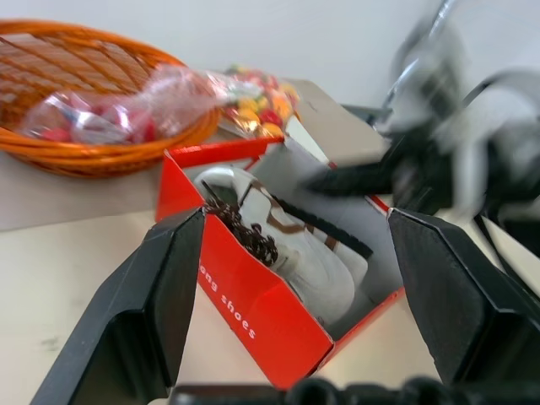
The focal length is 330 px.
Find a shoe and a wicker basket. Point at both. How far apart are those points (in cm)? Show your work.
Shoe: pixel (305, 261), depth ≈ 22.9 cm
Wicker basket: pixel (47, 56), depth ≈ 37.4 cm
Difference across the image ≈ 34.7 cm
Depth difference = 37.4 − 22.9 = 14.5 cm
Total distance = √(difference across the image² + depth difference²) = √(34.7² + 14.5²) = 37.6 cm
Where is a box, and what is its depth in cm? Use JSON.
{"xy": [283, 337], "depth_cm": 20.8}
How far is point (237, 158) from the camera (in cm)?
32.1
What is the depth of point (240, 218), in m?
0.23
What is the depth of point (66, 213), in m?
0.28
